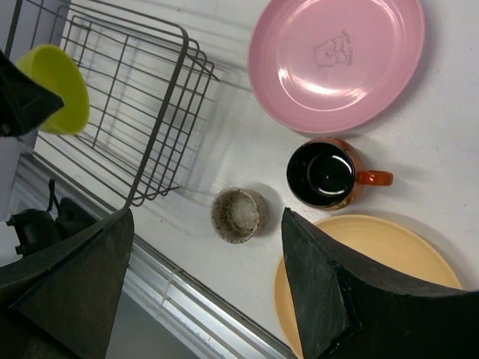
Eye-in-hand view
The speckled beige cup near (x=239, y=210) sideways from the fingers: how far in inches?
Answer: The side offset from the fingertips to the speckled beige cup near (x=239, y=210) works out to 1.3 inches right.
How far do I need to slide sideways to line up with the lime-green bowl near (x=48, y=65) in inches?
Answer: Compared with the fingertips, the lime-green bowl near (x=48, y=65) sits off to the side by 8.1 inches left.
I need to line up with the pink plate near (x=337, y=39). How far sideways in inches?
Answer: In the left-right direction, the pink plate near (x=337, y=39) is displaced from the claw by 5.7 inches right.
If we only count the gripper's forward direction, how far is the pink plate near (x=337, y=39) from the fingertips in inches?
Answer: The approach depth from the fingertips to the pink plate near (x=337, y=39) is about 12.0 inches.
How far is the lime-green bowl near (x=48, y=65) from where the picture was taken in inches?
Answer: The picture puts the lime-green bowl near (x=48, y=65) at a depth of 16.4 inches.
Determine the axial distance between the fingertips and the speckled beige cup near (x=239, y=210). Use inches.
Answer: Along the gripper's pointing direction, the speckled beige cup near (x=239, y=210) lies ahead of the fingertips by 7.3 inches.
